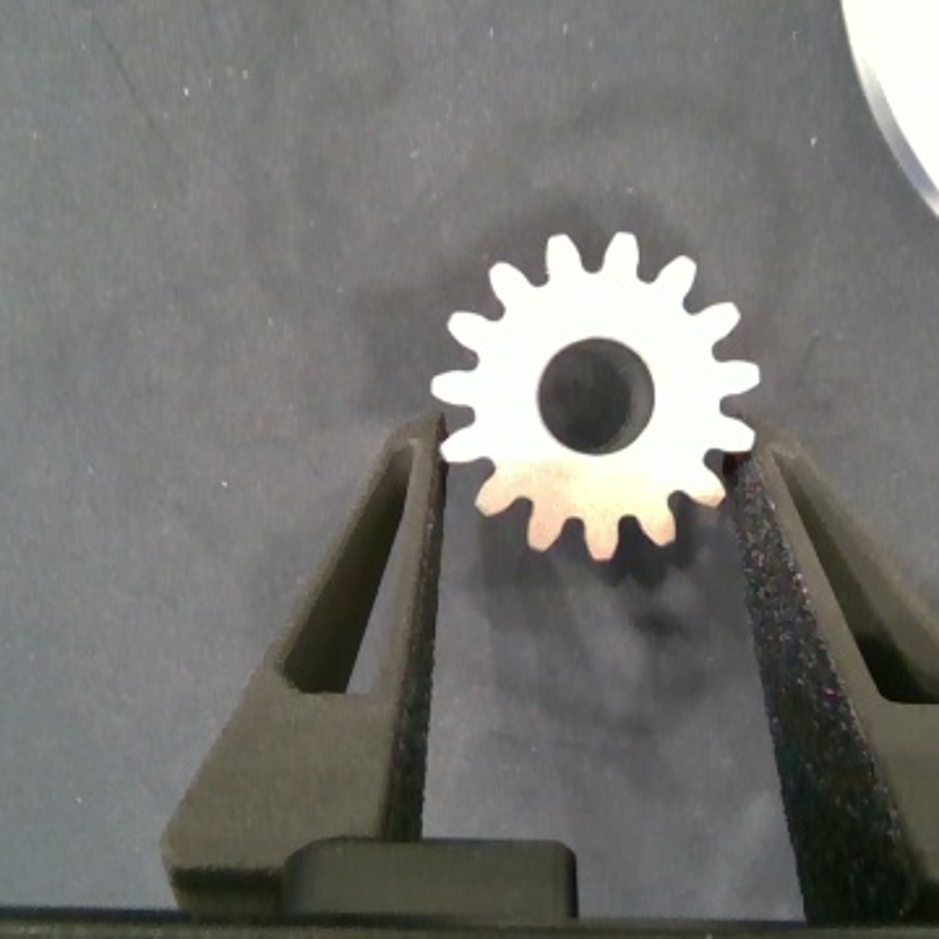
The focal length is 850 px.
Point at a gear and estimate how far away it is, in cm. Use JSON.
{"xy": [598, 309], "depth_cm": 11.9}
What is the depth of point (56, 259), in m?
0.149
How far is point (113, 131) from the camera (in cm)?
14.5
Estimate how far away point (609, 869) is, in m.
0.175
